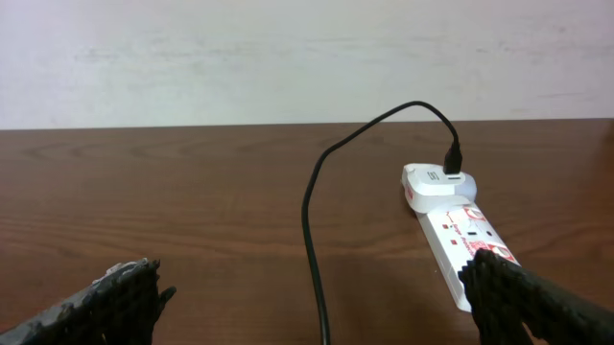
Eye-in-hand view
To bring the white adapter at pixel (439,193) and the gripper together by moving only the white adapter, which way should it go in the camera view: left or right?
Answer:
left
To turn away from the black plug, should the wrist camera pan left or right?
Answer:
left
